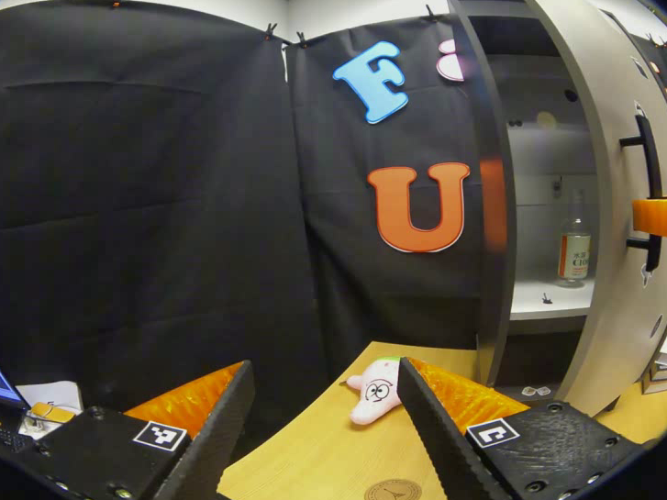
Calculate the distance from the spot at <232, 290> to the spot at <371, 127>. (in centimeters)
78.3
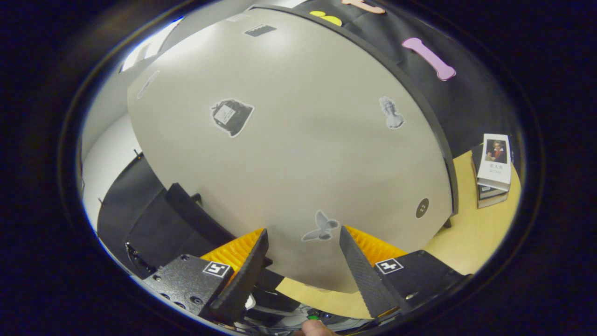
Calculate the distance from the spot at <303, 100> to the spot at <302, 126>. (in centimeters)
3.5
